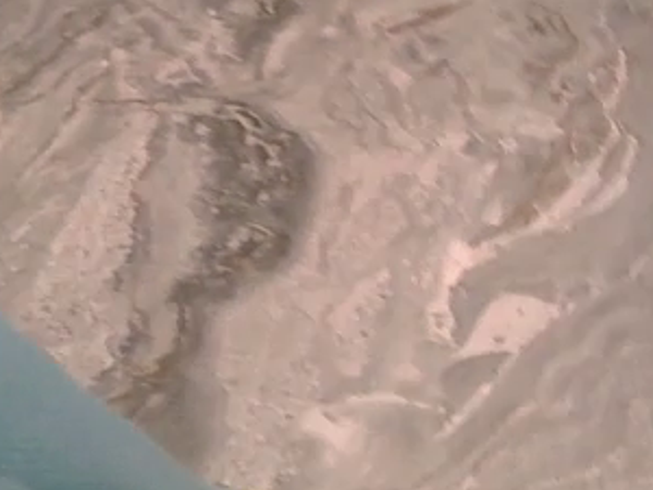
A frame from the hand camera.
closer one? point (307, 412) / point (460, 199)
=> Point (307, 412) is the nearer one.
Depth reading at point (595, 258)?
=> That's 11.9 in.
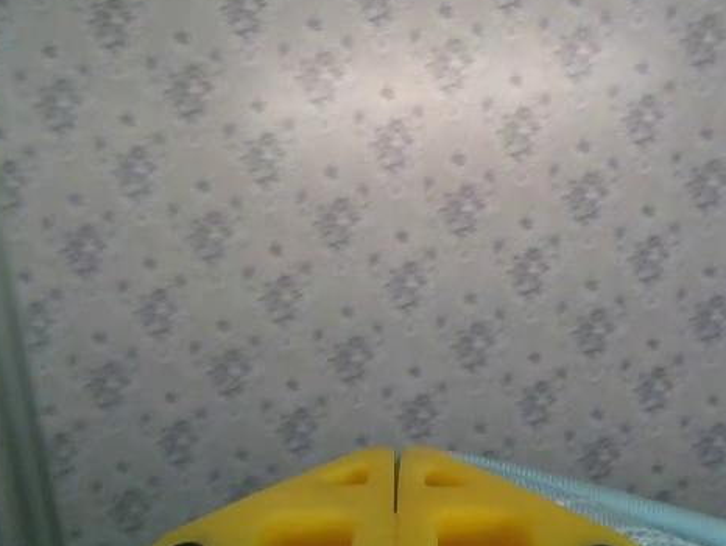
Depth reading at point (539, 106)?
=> That's 21.2 in.
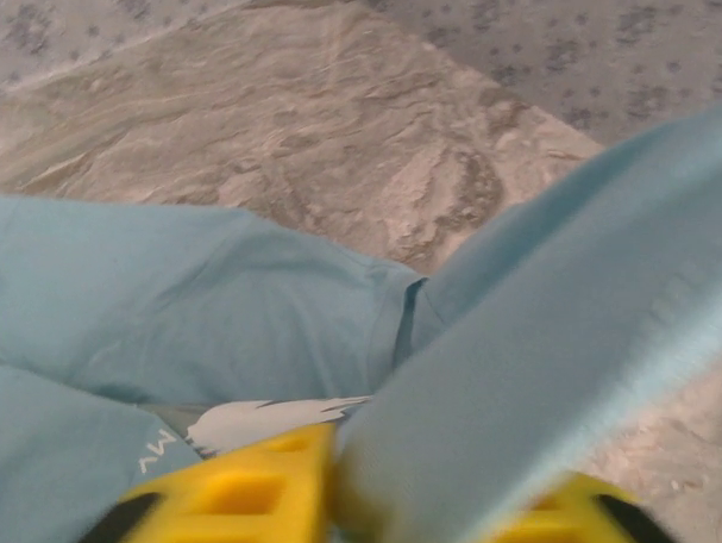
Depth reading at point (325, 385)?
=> That's 12.8 in.
